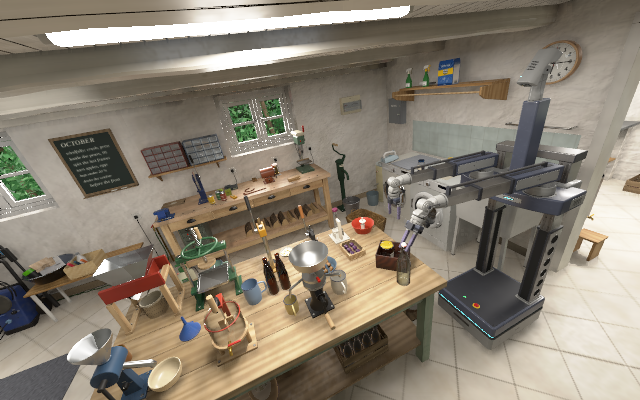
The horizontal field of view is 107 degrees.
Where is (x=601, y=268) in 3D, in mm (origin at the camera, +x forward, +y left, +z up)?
(2246, -2676, -651)

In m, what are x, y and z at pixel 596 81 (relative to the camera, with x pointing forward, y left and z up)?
(1.690, -1.977, 0.847)

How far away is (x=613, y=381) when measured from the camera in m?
1.50

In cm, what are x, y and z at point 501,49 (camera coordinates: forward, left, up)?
(216.4, -166.2, 137.8)

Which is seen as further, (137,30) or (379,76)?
(379,76)

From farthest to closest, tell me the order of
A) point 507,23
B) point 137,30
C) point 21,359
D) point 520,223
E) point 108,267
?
point 21,359
point 520,223
point 507,23
point 108,267
point 137,30

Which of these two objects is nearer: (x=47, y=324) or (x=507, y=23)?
(x=507, y=23)

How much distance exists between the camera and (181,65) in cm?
105.2

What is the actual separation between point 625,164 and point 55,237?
7.72 metres

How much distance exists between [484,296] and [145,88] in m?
3.10

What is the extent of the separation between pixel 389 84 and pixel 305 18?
3264mm

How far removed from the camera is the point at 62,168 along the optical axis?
261.7cm

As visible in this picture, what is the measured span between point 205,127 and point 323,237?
2.17 meters

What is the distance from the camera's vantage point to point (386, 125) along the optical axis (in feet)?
13.09

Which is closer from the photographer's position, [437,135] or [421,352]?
[421,352]

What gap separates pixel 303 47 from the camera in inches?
47.60

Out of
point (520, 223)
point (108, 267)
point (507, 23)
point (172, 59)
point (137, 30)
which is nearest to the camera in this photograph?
point (137, 30)

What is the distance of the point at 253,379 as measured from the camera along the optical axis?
1080 mm

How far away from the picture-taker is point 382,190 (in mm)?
3946

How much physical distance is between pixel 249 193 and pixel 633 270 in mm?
3911

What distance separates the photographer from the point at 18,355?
93.13 inches

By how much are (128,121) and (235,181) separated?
1346mm

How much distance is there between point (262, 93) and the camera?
127.02 inches
